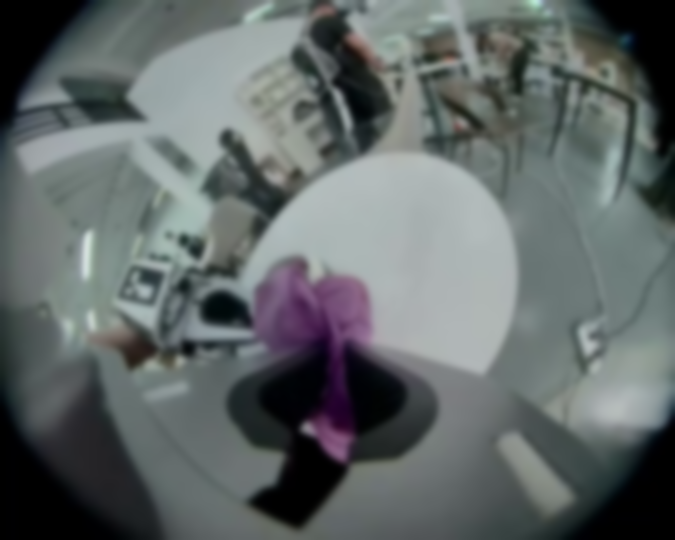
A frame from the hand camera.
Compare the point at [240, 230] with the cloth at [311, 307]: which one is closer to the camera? the cloth at [311, 307]
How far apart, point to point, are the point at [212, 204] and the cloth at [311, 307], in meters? 3.130 m
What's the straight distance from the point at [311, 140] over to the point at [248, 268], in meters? 3.218 m
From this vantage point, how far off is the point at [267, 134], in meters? 2.383 m
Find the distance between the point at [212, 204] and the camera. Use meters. 2.194 m
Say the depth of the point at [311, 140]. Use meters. 2.540 m
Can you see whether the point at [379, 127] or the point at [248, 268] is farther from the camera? the point at [379, 127]
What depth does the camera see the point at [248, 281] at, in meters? 0.345 m
